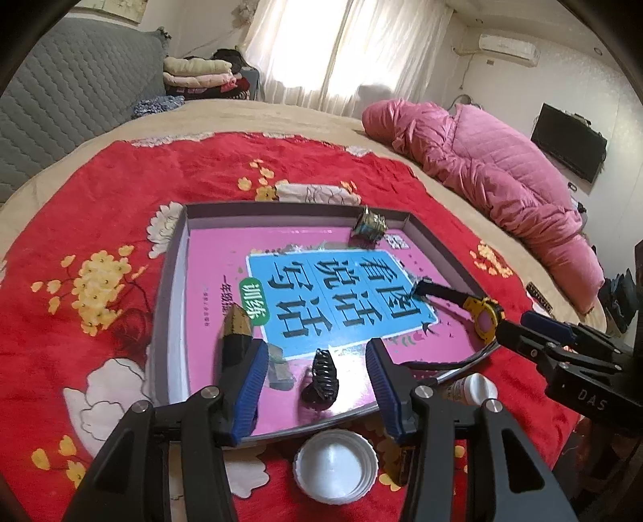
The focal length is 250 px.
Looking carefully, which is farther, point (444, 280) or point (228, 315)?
point (444, 280)

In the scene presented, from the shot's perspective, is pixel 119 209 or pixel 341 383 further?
pixel 119 209

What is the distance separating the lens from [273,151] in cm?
44.5

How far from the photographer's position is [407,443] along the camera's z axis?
0.207ft

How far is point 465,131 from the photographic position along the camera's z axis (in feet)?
2.370

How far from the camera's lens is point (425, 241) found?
1.019 ft

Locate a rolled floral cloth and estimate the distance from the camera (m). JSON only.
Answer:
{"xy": [318, 192], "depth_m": 0.344}

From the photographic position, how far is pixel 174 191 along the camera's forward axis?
273mm

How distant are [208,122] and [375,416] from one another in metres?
0.875

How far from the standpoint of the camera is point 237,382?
0.081 m

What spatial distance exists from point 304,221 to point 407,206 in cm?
24.2

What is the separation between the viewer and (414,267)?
28.4 cm

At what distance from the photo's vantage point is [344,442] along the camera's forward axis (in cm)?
12.7

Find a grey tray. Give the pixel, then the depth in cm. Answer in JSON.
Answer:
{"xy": [177, 256], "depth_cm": 18.8}

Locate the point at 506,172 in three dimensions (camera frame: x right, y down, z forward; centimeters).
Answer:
(69.8, -40.7, 65.3)

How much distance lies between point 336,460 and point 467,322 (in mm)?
199

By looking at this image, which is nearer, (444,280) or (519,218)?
(444,280)

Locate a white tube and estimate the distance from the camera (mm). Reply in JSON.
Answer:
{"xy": [468, 387], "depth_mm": 136}

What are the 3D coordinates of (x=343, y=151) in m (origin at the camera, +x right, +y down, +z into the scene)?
(0.063, -0.338, 0.580)

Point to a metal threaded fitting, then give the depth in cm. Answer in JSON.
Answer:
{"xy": [368, 223], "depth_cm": 26.2}

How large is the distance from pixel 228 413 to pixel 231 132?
0.650 m

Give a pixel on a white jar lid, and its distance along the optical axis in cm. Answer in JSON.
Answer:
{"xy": [336, 465], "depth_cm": 11.8}
